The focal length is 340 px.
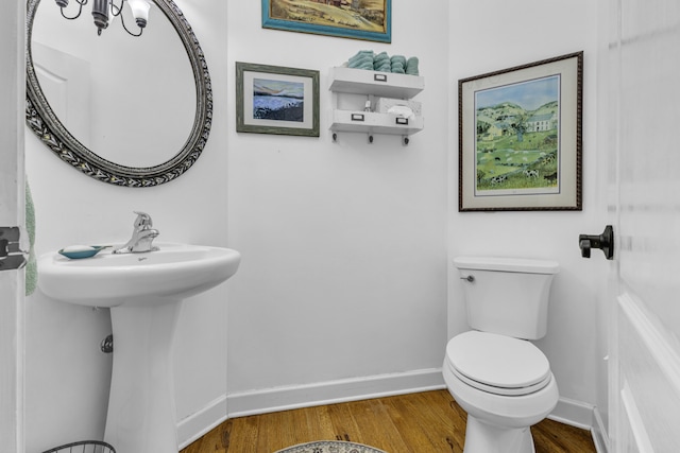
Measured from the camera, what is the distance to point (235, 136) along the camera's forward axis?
169 centimetres

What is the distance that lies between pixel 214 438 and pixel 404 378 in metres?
1.01

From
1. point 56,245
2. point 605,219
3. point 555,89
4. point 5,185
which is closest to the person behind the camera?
point 5,185

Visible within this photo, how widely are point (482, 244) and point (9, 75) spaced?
191 cm

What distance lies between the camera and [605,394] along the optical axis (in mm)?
1363

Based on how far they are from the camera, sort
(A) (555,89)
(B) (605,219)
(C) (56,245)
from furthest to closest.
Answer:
1. (A) (555,89)
2. (B) (605,219)
3. (C) (56,245)

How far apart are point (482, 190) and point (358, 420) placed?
4.44ft

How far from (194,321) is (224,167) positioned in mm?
743

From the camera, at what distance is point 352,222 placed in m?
1.86

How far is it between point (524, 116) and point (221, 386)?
2.03 meters

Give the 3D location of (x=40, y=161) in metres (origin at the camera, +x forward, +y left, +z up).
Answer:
(1.09, 0.96, 0.21)

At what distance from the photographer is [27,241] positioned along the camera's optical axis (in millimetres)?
339

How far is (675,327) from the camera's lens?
0.97ft

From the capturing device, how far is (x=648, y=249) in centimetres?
36

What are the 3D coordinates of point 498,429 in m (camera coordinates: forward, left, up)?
(1.15, -0.54, -0.68)

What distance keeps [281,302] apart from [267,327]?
14 cm

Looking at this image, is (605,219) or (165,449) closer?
(165,449)

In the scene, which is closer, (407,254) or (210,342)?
(210,342)

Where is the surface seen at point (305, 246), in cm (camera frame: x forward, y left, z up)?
(180, 18, -11)

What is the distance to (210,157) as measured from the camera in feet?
5.26

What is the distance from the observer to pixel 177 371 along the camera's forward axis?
1.48 metres

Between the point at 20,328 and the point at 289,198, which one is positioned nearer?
the point at 20,328

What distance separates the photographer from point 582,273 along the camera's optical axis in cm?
163
